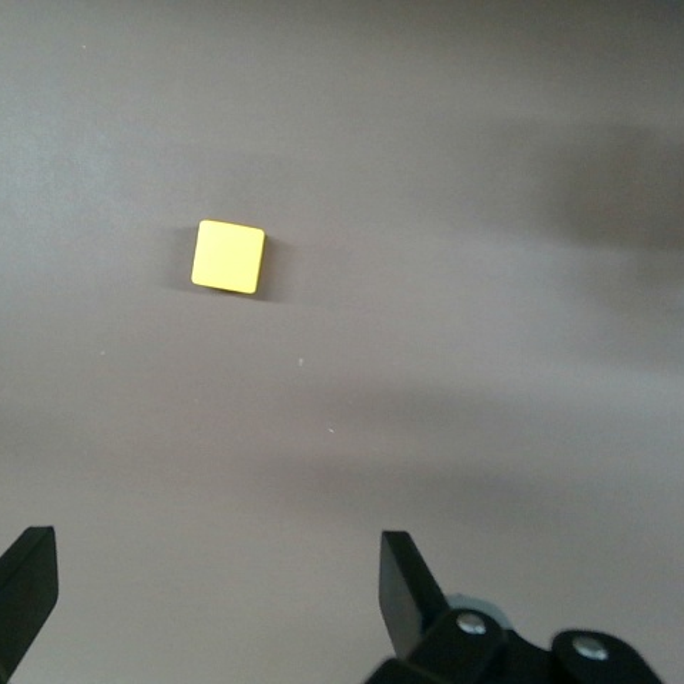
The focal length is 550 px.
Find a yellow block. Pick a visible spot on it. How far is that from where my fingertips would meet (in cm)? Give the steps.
Where the fingertips would meet: at (223, 545), depth ≈ 16.4 cm
Yellow block: at (230, 248), depth ≈ 42.4 cm
Forward = object depth - fingertip depth = 42.4 - 16.4 = 26.0 cm
Right of the fingertips ≈ -1.2 cm
Down from the fingertips ≈ -13.3 cm
Total distance = sqrt(forward^2 + right^2 + down^2) = sqrt(26.0^2 + (-1.2)^2 + (-13.3)^2) = 29.2 cm
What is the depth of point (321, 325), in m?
0.479
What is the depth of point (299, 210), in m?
0.468
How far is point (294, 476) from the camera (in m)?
0.495
